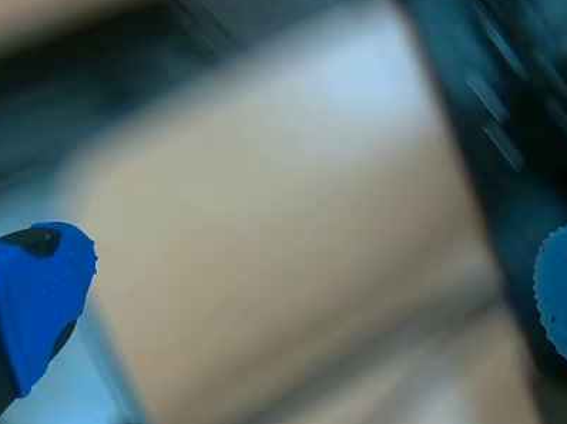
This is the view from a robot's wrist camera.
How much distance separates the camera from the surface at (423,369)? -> 36.1 centimetres
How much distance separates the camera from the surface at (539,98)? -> 36.4 centimetres
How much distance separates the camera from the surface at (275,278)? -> 34.3 centimetres
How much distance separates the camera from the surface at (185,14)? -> 34.0 centimetres
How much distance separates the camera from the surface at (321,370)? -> 34.9 centimetres
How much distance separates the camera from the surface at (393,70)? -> 35.5 centimetres
